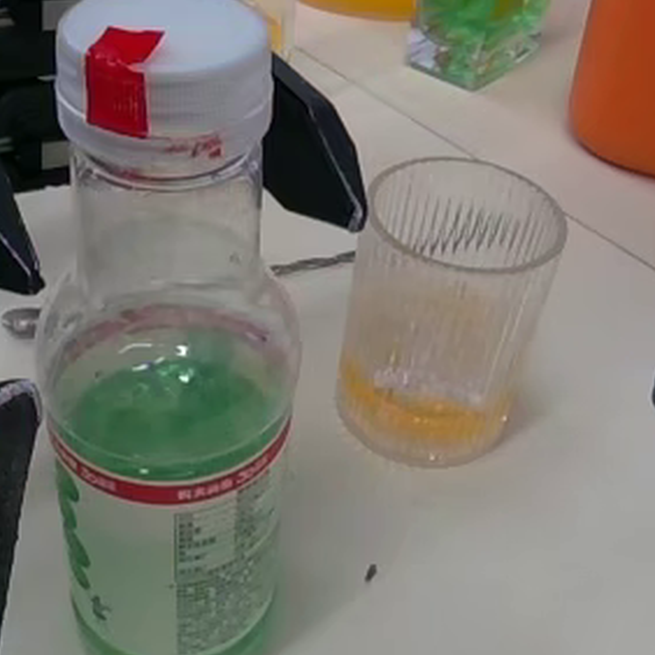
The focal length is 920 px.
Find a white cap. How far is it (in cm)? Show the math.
Location: (203, 84)
Edge pixels: (56, 78), (270, 78)
Size in pixels = 270 - 56 = 214 px
Real size ≈ 3.8 cm
Depth = focal length · real size / size in pixels = 920 · 3.8 / 214 = 16.3 cm
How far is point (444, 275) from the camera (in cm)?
29.0
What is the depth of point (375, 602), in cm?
29.9
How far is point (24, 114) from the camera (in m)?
0.228
